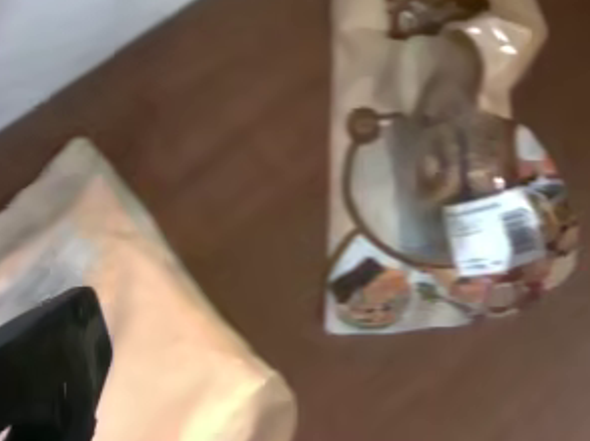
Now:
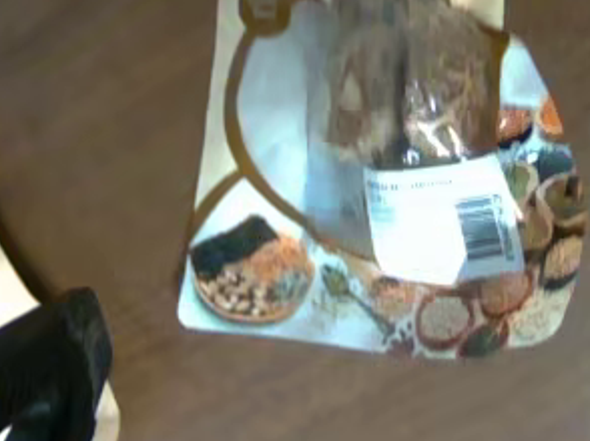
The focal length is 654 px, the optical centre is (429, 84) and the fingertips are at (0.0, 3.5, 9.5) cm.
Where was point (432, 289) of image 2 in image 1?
[492, 279]
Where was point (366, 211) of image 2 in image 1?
[446, 235]
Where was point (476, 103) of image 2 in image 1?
[506, 160]
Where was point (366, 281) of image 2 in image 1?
[448, 285]
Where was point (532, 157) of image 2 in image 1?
[541, 188]
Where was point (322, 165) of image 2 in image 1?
[410, 218]
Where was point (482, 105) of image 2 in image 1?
[509, 161]
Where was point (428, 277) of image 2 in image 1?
[489, 268]
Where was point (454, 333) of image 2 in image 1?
[509, 301]
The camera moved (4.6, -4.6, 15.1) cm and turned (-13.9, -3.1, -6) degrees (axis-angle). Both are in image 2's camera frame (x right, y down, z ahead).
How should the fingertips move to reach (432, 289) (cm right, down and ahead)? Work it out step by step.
Match in image 1: (492, 279)
Lens distortion: small
Without the rotation = (492, 279) rotated by (13.9, 3.1, 6) degrees = (513, 123)
Shift in y = 123 - 289 = -166 px
Pixels from centre = 123 - 84 = 39 px
Depth = (focal length * move down - pixels from centre * move ahead) / shift = (654 * (-4.6) - 39 * 15.1) / (-166) = (-3008.4 - 588.9) / (-166) = -3597.3 / (-166) = 21.7 cm
Right of the camera = (x - centre x) * depth / focal length = (432 - 429) * 21.7 / 654 = 0.1 cm
Down from the camera = (y - centre y) * depth / focal length = (289 - 84) * 21.7 / 654 = 6.8 cm
From the fingertips = (right, down, depth) - fingertips = (0.1, 6.8, 21.7) - (0.0, 3.5, 9.5) = (0.1, 3.3, 12.2) cm
Between the fingers? no
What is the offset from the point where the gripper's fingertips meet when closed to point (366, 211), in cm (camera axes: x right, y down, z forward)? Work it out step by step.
Match in image 1: (446, 235)
Lens distortion: small
Without the rotation = (446, 235) rotated by (13.9, 3.1, 6) degrees = (473, 77)
Shift in y = 77 - 211 = -134 px
Pixels from centre = 77 - 84 = -7 px
Depth = (focal length * move down - pixels from centre * move ahead) / shift = (654 * (-4.6) - (-7) * 15.1) / (-134) = (-3008.4 - (-105.7)) / (-134) = -2902.7 / (-134) = 21.7 cm
Right of the camera = (x - centre x) * depth / focal length = (366 - 429) * 21.7 / 654 = -2.1 cm
Down from the camera = (y - centre y) * depth / focal length = (211 - 84) * 21.7 / 654 = 4.2 cm
From the fingertips = (right, down, depth) - fingertips = (-2.1, 4.2, 21.7) - (0.0, 3.5, 9.5) = (-2.1, 0.7, 12.2) cm
Between the fingers? no
